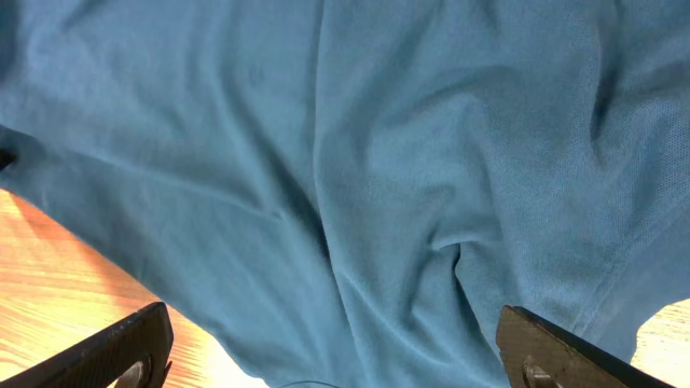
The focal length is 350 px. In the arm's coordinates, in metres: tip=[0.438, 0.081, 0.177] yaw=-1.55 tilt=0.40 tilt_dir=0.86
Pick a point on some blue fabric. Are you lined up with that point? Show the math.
Blue fabric: at (360, 170)
Where the gripper would land: (415, 201)
Error right in the image ≈ -0.044 m
Error up in the image ≈ 0.022 m
Image right, in the arm's axes = (cos(yaw), sin(yaw)) = (cos(-1.55), sin(-1.55)) = (0.021, -1.000)
Image up, in the arm's axes = (-sin(yaw), cos(yaw)) = (1.000, 0.021)
Move = error right × image right + error up × image up = -0.044 × (0.021, -1.000) + 0.022 × (1.000, 0.021) = (0.021, 0.044) m
New position = tip + move = (0.438, 0.081) + (0.021, 0.044) = (0.459, 0.125) m
Length of the move = √(0.021² + 0.044²) = 0.049 m
Lined up (within 0.02 m)? 0.049 ≥ 0.02, so no
